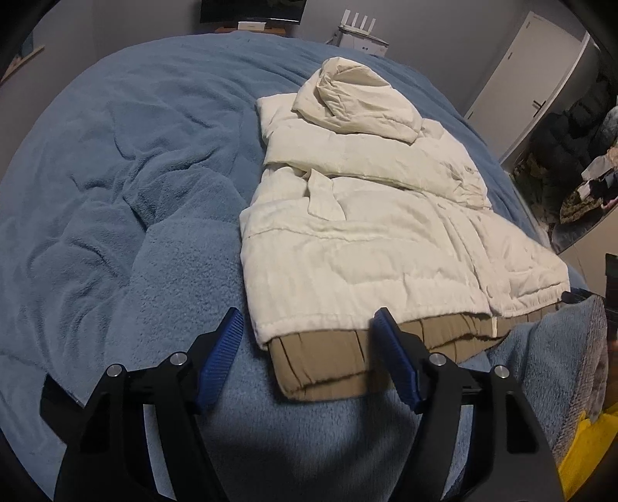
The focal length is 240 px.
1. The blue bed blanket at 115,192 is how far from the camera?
Its depth is about 268 mm.
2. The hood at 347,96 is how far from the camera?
396 mm.
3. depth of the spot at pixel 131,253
Close to 236 mm.
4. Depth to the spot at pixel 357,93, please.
Close to 412 mm.
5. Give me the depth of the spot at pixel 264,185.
That's 291 mm.
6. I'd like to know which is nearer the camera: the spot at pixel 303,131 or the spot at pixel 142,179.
The spot at pixel 142,179, it seems.
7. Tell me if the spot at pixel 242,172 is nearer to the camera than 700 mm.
Yes.
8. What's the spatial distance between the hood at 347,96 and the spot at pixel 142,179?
About 397 mm.
